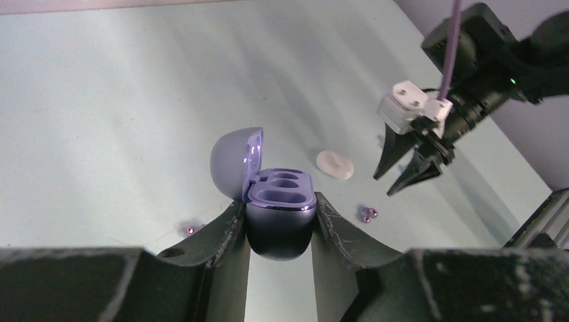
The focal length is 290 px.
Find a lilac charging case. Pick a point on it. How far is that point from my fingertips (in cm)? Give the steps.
Where the fingertips would meet: pixel (283, 198), depth ≈ 14.9 cm
Lilac charging case: pixel (275, 190), depth ≈ 11.6 cm
Ahead = object depth - fingertip depth = 11.6 - 14.9 = -3.3 cm
Right of the fingertips ≈ -0.3 cm
Down from the fingertips ≈ -0.7 cm
Distance = √(ahead² + right² + down²) = √((-3.3)² + (-0.3)² + (-0.7)²) = 3.4 cm
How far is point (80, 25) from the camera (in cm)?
45.6
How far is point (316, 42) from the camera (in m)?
0.640
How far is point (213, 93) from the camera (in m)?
0.486
